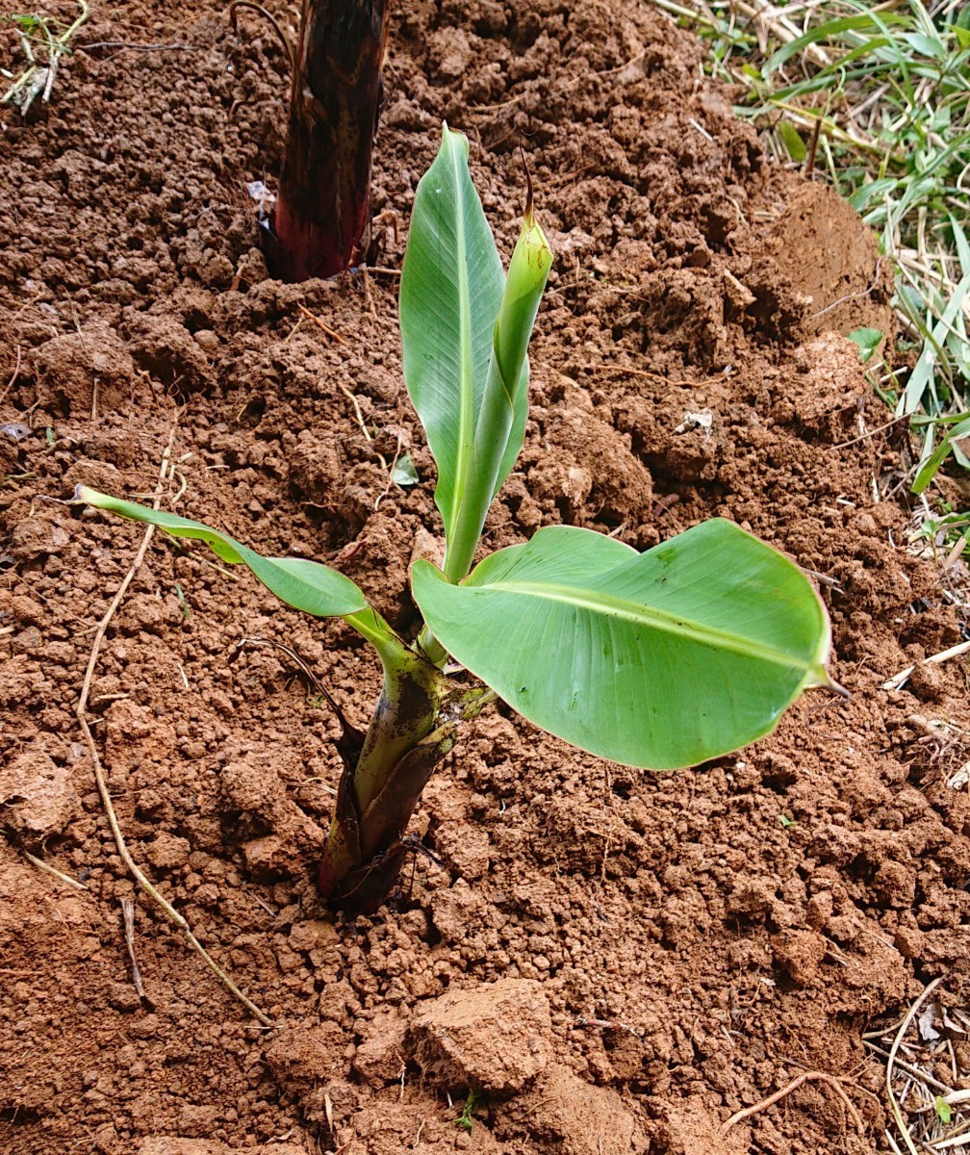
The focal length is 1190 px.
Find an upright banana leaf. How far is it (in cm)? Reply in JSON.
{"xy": [452, 322], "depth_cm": 82.8}
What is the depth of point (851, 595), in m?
1.039
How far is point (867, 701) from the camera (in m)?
0.998
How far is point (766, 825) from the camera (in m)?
0.913
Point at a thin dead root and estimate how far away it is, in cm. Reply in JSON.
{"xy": [103, 781], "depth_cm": 84.2}
